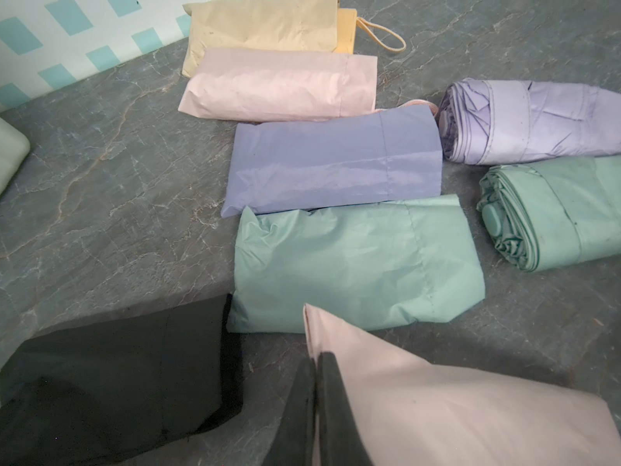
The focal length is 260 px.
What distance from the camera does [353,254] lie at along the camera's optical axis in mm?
194

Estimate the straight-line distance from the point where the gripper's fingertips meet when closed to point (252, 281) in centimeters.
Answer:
10.7

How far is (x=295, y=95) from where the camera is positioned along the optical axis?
8.75 inches

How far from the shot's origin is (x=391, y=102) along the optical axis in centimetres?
25.6

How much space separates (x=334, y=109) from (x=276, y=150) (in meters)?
0.063

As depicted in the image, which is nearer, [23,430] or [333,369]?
[333,369]

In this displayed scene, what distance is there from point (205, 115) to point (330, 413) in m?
0.252

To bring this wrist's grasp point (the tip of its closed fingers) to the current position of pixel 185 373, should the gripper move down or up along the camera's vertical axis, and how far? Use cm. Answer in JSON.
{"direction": "down", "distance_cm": 3.0}

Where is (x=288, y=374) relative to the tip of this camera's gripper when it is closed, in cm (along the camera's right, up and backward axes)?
(-1.7, -4.1, -8.1)

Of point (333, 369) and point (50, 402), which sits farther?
point (50, 402)

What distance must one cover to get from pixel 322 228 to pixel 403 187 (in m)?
0.067

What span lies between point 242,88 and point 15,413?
0.868ft

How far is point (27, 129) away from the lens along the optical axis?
11.39 inches

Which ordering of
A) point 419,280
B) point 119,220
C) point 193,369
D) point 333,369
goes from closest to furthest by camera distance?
point 333,369, point 193,369, point 419,280, point 119,220

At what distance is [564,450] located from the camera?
135 millimetres

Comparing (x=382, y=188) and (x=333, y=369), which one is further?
(x=382, y=188)

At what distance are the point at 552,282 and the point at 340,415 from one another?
199 mm

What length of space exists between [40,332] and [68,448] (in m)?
0.094

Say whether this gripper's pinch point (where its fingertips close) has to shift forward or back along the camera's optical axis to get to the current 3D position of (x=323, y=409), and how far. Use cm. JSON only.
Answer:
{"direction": "back", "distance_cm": 2.6}

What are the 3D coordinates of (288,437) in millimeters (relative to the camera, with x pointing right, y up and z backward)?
(-5, -45, -62)

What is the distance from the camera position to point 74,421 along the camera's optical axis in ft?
0.538

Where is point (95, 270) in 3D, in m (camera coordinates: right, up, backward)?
(-0.178, -0.029, -0.220)

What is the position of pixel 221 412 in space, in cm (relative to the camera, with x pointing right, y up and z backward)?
(-5.4, -10.2, -16.1)

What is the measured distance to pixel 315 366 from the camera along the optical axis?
0.287 feet

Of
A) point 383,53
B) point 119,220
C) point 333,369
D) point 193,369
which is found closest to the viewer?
point 333,369

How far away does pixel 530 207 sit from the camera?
16.3cm

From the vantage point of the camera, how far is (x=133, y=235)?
22.9 cm
